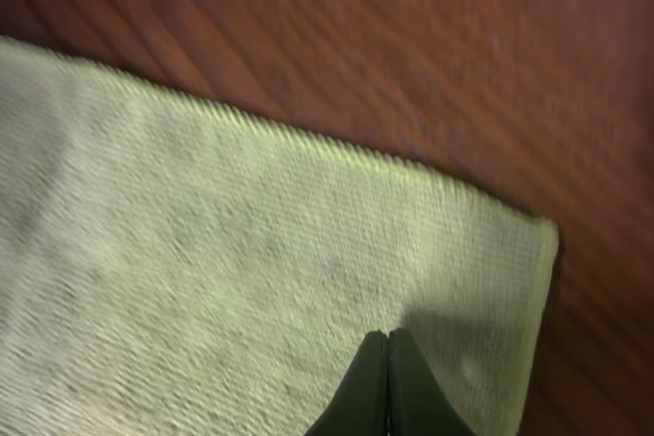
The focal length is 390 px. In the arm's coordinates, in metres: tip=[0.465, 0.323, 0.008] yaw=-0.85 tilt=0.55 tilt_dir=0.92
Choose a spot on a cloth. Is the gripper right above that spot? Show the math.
Cloth: at (221, 241)
Spot straight below the gripper: (388, 346)
Offset right in the image: about -0.051 m
Offset up in the image: about 0.029 m
Image right, in the arm's axes = (cos(yaw), sin(yaw)) = (cos(-0.85), sin(-0.85)) = (0.660, -0.751)
Image up, in the arm's axes = (-sin(yaw), cos(yaw)) = (0.751, 0.660)
Move = offset right * image right + offset up * image up = -0.051 * (0.660, -0.751) + 0.029 * (0.751, 0.660) = (-0.012, 0.057) m
Target = tip + move = (0.465, 0.323) + (-0.012, 0.057) = (0.453, 0.380) m
Length of the move = sqrt((-0.012)^2 + 0.057^2) = 0.058 m
Lined up (within 0.02 m)? 0.058 >= 0.02, so no
